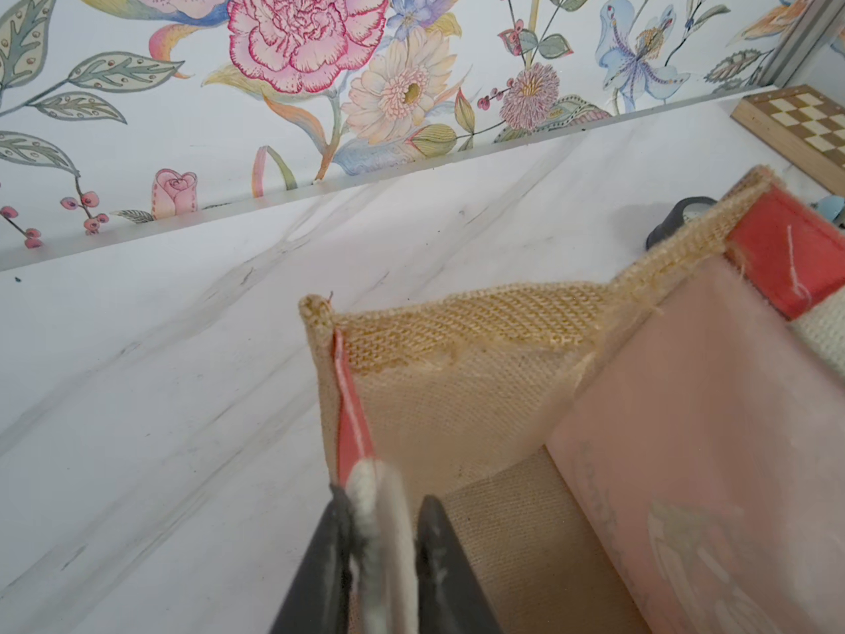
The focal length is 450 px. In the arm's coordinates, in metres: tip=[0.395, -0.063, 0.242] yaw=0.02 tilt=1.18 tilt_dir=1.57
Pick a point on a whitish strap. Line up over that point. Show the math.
Whitish strap: at (385, 544)
Spot straight below the gripper: (386, 524)
Offset right in the image ~ 0.000 m
Offset up in the image ~ -0.005 m
Image right, in the arm's axes = (cos(yaw), sin(yaw)) = (cos(0.02), sin(0.02)) = (1.000, 0.020)
Image up, in the arm's axes = (-sin(yaw), cos(yaw)) = (-0.020, 1.000)
Move = offset right * image right + offset up * image up = 0.000 * (1.000, 0.020) + (-0.005) * (-0.020, 1.000) = (0.000, -0.005) m
Target = tip + move = (0.395, -0.063) + (0.000, -0.005) = (0.395, -0.068) m
Length of the move = sqrt(0.000**2 + (-0.005)**2) = 0.005 m
Lined up already (within 0.02 m)? 0.005 < 0.02, so yes
